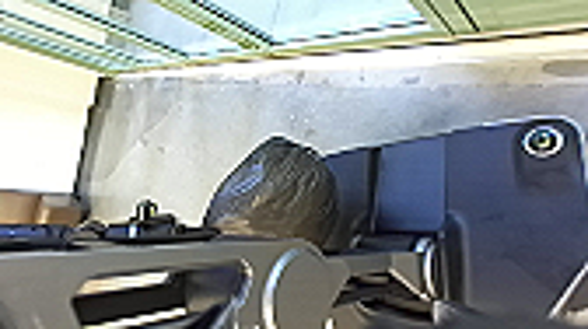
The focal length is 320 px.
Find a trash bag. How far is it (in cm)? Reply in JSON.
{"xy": [274, 197], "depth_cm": 54.2}
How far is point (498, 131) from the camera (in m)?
0.610
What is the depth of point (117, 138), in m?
3.201
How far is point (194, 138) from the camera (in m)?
2.058
